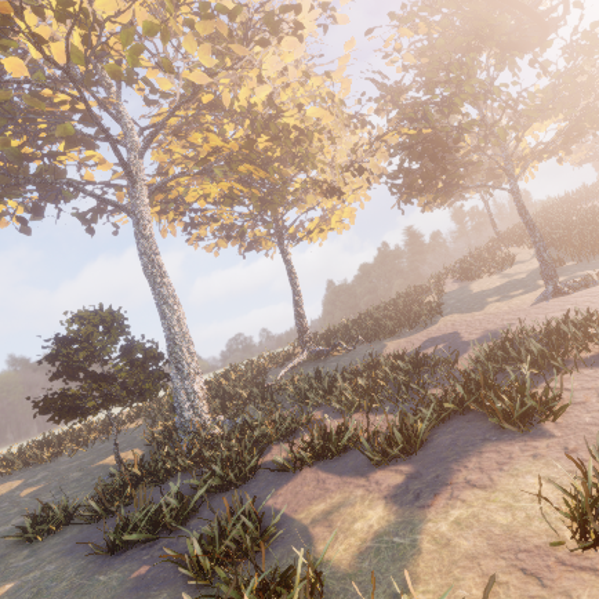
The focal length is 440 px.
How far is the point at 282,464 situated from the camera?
13.9 m

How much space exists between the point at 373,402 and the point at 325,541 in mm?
6755

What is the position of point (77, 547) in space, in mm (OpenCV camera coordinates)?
(-5850, 6618, 13403)

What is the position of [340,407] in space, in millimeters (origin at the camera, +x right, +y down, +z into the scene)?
(1687, 4154, 17507)

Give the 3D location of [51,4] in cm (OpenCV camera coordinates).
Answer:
(-916, -1108, 1694)

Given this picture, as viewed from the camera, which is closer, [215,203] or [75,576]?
[75,576]

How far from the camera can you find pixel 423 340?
23.8 meters

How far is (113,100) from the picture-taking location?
2262 centimetres

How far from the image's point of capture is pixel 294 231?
34.5m

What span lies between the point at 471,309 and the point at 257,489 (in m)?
18.6

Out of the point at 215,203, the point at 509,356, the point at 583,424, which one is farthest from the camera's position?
the point at 215,203

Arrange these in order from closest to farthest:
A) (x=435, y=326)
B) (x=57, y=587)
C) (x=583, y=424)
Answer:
(x=583, y=424), (x=57, y=587), (x=435, y=326)

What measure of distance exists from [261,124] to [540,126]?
1924cm

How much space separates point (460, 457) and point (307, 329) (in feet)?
64.3

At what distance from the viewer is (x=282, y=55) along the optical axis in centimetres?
2651

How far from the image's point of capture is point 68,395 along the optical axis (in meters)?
17.9

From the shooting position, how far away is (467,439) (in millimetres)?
10750

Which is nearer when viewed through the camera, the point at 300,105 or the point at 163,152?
the point at 300,105

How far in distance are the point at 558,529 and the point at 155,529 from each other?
959 centimetres

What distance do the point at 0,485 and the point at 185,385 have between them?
1018cm

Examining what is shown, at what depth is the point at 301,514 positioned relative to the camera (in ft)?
34.0

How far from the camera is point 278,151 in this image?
91.5 ft
